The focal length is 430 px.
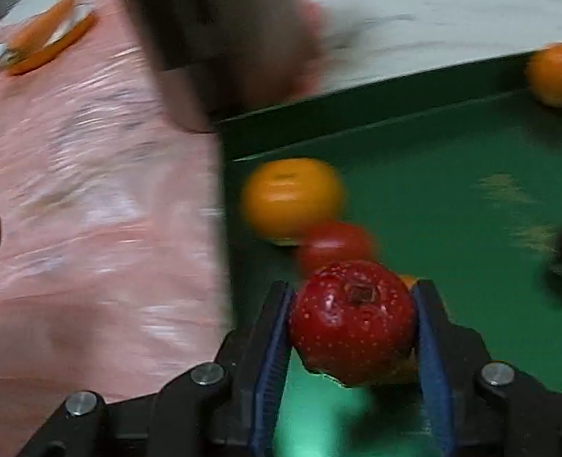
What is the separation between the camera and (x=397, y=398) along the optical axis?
0.157m

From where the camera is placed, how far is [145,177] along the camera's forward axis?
0.293m

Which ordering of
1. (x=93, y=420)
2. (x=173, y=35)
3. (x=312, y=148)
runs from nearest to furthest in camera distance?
(x=93, y=420)
(x=173, y=35)
(x=312, y=148)

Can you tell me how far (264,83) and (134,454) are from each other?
27.6 centimetres

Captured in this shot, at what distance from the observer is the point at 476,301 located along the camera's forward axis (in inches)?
6.90

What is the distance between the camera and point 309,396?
6.61 inches

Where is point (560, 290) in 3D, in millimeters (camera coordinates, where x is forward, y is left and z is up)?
(165, -126, -32)

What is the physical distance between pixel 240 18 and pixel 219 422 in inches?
10.13

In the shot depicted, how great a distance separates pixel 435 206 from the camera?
215 millimetres

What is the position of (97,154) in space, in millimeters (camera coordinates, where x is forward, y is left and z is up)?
(325, 152, 56)

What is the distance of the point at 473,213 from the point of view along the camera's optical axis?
20.6 cm

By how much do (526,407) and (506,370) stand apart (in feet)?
0.037

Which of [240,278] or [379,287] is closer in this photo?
[379,287]

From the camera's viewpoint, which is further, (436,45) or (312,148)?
(436,45)

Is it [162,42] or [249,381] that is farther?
[162,42]

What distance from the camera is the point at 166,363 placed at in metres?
0.186

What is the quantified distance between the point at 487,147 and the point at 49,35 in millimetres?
618

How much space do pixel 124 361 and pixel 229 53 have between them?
0.669 feet

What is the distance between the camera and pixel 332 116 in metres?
0.264

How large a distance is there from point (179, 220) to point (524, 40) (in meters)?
0.298

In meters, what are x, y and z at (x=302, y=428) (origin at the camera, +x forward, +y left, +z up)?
(0.159, -0.006, -0.080)

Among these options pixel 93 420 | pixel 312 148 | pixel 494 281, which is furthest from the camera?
pixel 312 148

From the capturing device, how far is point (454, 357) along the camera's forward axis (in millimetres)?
84
